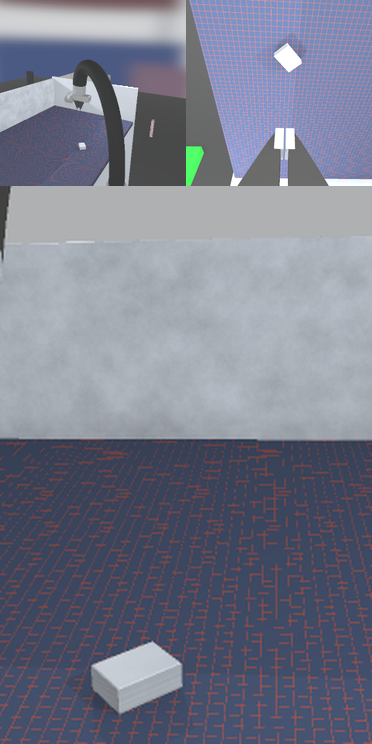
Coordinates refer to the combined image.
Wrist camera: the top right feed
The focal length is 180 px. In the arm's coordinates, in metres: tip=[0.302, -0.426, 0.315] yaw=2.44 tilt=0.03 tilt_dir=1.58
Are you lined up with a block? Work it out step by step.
Block: pixel (287, 57)
Spot straight below the gripper: (283, 23)
Error right in the picture ≈ 0.008 m
Error up in the picture ≈ -0.062 m
Picture right, in the arm's axes = (cos(yaw), sin(yaw)) = (cos(2.44), sin(2.44)) = (-0.764, 0.645)
Picture up, in the arm's axes = (-sin(yaw), cos(yaw)) = (-0.645, -0.764)
Move = error right × picture right + error up × picture up = 0.008 × (-0.764, 0.645) + (-0.062) × (-0.645, -0.764) = (0.034, 0.053) m
Goal = tip + move = (0.302, -0.426) + (0.034, 0.053) = (0.336, -0.373) m
Distance to move = √(0.034² + 0.053²) = 0.063 m
Lined up (within 0.02 m)? 0.063 ≥ 0.02, so no
